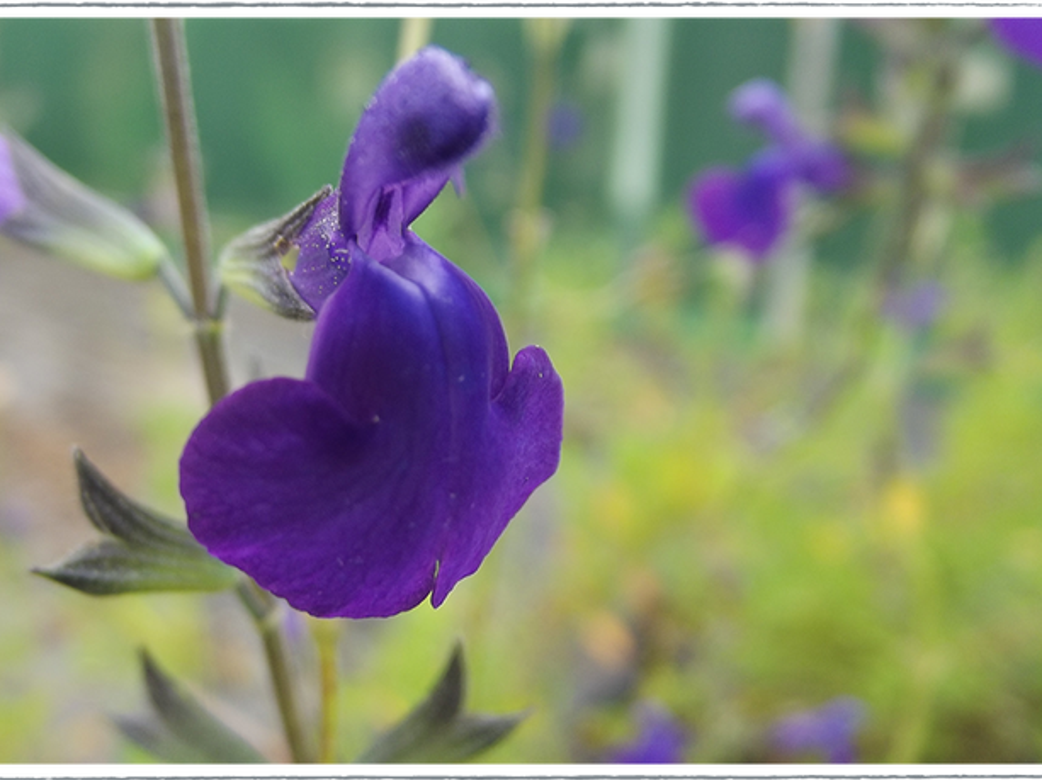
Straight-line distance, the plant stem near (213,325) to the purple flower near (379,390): 1.7 cm.
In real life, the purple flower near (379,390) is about 2.4 cm long.
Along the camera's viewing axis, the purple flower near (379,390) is 4.9 cm out.
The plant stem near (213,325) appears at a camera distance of 6.3 cm.
